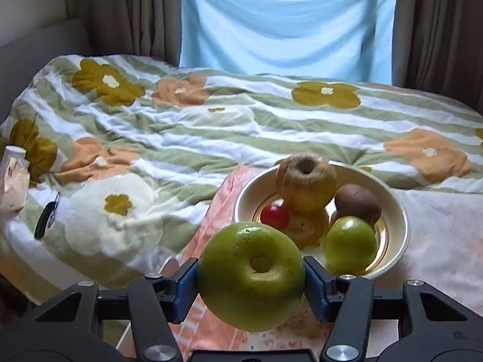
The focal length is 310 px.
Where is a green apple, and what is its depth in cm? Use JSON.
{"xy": [252, 275], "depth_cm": 12.4}
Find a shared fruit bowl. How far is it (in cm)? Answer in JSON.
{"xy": [392, 228], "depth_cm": 33.1}
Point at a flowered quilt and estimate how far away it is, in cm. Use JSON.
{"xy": [136, 143], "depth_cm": 93.2}
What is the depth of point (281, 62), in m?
1.522
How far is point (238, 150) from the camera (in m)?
0.865
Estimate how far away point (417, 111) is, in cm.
103.6
